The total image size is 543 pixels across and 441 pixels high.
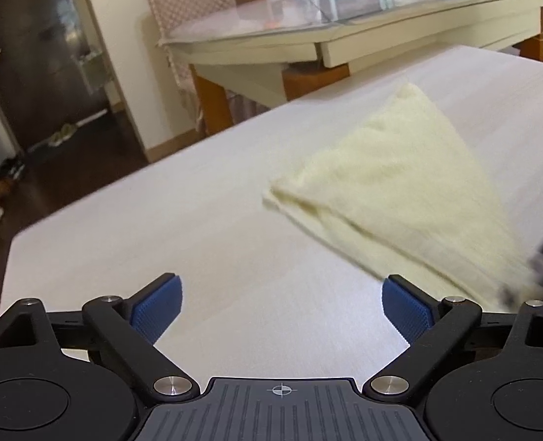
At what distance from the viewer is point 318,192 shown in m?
0.311

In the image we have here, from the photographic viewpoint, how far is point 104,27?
60.11 inches

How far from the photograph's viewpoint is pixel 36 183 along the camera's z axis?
223.3 centimetres

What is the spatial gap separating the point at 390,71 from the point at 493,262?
412mm

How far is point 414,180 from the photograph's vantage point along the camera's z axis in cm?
29.2

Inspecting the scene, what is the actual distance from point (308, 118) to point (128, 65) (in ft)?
5.290

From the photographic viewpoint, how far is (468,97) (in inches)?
15.59

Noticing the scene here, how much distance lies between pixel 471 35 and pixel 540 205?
0.604m

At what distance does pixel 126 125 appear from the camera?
8.477 feet

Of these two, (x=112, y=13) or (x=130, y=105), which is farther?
(x=130, y=105)

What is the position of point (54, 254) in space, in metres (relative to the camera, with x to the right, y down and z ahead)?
(-0.228, 0.040, 0.340)

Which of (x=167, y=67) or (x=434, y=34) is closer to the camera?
(x=434, y=34)

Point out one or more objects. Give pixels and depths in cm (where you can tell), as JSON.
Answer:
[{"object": "glass-topped table", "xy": [354, 13]}, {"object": "white wooden table", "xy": [182, 210], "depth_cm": 34.7}, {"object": "pale yellow towel", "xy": [398, 180], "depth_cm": 29.7}]

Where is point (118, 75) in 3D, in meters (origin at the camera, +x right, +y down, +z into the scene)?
(-0.800, -0.737, 1.696)

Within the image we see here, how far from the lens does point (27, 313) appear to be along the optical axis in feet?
0.270

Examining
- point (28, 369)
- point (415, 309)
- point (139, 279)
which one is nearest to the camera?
point (28, 369)

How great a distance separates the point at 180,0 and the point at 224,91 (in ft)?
2.650

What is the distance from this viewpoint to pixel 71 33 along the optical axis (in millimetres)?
2555
